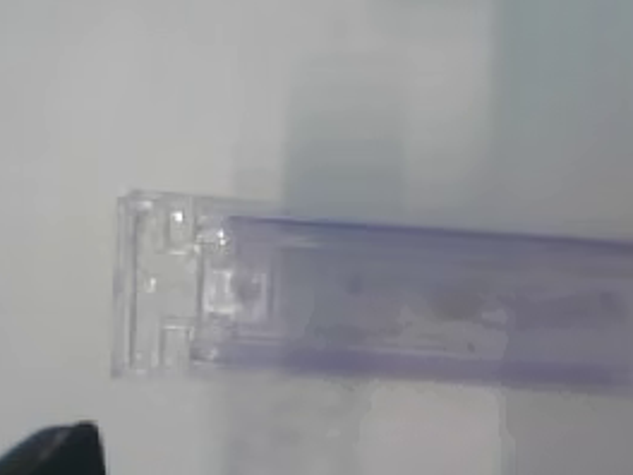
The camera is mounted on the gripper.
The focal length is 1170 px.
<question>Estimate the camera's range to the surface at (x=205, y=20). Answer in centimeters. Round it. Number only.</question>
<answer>25</answer>
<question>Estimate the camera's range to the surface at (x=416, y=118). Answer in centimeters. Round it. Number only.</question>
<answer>25</answer>
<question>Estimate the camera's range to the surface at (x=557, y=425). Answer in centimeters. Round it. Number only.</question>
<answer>27</answer>
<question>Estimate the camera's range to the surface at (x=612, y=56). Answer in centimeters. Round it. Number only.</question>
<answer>25</answer>
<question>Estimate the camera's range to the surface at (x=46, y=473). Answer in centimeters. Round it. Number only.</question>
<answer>11</answer>
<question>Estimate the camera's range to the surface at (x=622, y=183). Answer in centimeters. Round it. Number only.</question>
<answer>25</answer>
